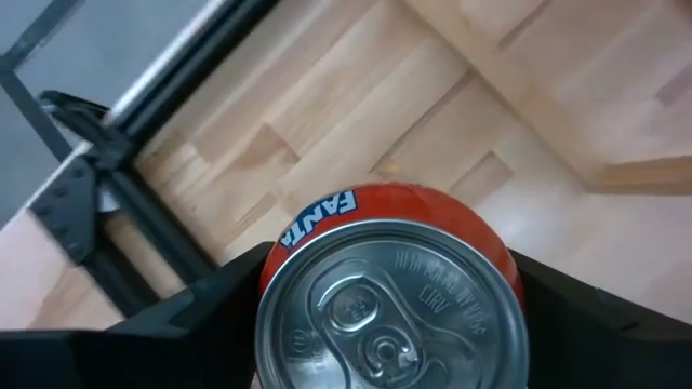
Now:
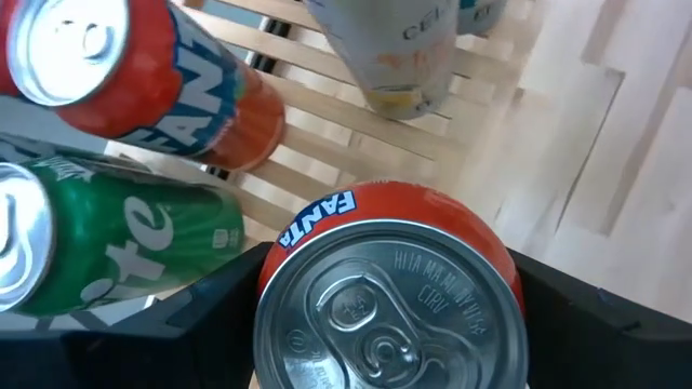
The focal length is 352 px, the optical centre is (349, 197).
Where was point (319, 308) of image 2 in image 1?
moved
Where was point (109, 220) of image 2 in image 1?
out of view
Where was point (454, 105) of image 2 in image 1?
out of view
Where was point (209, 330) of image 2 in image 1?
on the gripper
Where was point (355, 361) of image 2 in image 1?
moved
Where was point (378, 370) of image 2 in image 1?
moved
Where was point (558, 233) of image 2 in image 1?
out of view
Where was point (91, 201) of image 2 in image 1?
out of view
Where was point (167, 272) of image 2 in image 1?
out of view
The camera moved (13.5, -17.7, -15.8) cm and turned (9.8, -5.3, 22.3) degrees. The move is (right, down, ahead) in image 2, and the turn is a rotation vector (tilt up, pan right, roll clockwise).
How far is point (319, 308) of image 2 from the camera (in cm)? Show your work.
In image 1: it moved, so can't triangulate
Depth by eye ≈ 7.7 cm
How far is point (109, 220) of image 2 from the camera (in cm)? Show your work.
In image 1: out of view, so can't triangulate
Depth by eye ≈ 13.3 cm
